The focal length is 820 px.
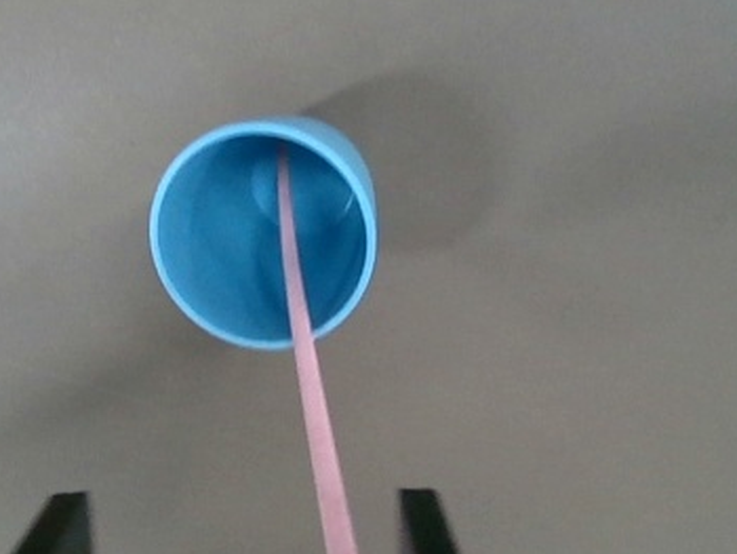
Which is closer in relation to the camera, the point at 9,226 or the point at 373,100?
the point at 373,100

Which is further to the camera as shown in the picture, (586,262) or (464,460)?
(464,460)

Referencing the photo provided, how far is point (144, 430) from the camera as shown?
42.0 centimetres

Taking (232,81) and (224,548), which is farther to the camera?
(224,548)

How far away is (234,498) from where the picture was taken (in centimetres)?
42.8

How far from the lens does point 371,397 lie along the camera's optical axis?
40.4 cm

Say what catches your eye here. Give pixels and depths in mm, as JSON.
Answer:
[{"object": "cup", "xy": [230, 255], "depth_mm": 339}, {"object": "chopstick", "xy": [319, 445], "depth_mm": 220}]

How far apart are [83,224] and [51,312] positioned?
52 millimetres

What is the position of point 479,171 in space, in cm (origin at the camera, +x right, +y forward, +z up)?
(4.8, 36.5, 4.7)

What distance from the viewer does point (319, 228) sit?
0.376 meters

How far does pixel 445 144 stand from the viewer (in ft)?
1.188

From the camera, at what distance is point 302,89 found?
359 millimetres

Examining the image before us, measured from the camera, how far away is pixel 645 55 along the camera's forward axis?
0.344m

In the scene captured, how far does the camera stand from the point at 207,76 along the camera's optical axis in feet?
1.180

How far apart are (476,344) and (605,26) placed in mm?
152

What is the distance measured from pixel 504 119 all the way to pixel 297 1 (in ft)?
0.339

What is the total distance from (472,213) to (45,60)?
210 mm

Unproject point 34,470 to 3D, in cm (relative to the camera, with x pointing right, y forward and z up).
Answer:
(-18.1, 43.4, -10.5)
